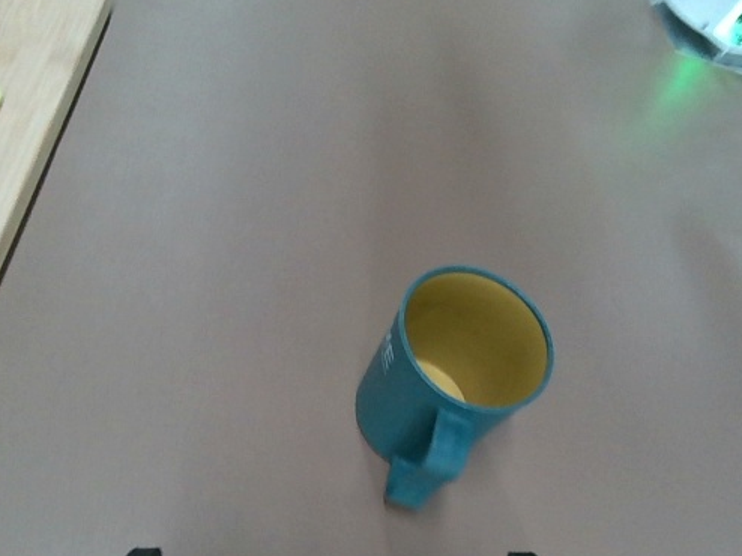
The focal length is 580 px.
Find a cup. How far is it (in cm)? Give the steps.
Location: (466, 352)
Edge pixels: (370, 446), (522, 291)
Size in the image = sqrt((522 - 370)**2 + (446 - 291)**2) = 217 px
Physical size ~ 11.9 cm
Depth = focal length * physical size / size in the image = 580 * 11.9 / 217 = 31.8 cm
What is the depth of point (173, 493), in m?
0.295
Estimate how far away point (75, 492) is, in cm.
28.2
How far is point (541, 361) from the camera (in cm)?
29.8
